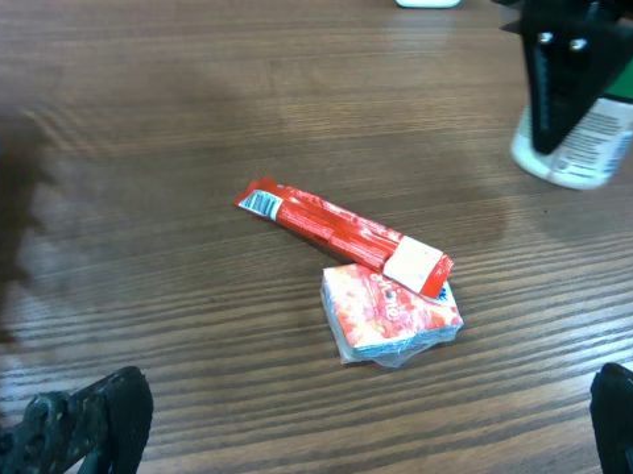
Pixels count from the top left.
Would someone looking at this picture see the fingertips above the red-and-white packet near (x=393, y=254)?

No.

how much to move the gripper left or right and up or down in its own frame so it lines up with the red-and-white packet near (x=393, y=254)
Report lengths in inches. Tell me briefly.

Move 0.5in to the right and 1.9in down.

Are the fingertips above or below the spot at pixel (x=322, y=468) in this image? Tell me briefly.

In the image, the fingertips are above the spot at pixel (x=322, y=468).

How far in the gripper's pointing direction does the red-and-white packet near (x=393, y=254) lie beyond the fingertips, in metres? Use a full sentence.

The axial distance from the jaws to the red-and-white packet near (x=393, y=254) is 0.151m.

